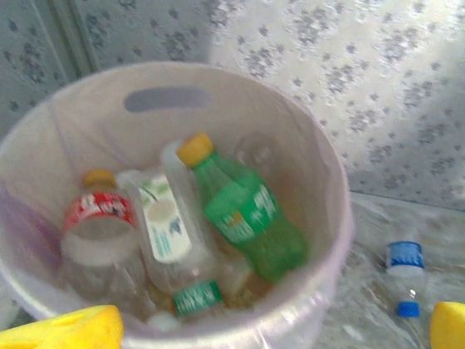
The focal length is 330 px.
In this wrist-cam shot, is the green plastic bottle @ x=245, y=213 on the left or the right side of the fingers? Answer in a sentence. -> That's left.
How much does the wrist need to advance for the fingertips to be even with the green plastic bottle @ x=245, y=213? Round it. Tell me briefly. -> 0.17 m in the pointing direction.
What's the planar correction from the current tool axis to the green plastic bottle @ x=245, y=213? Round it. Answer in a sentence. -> It's 0.02 m left and 0.06 m down in the gripper's frame.
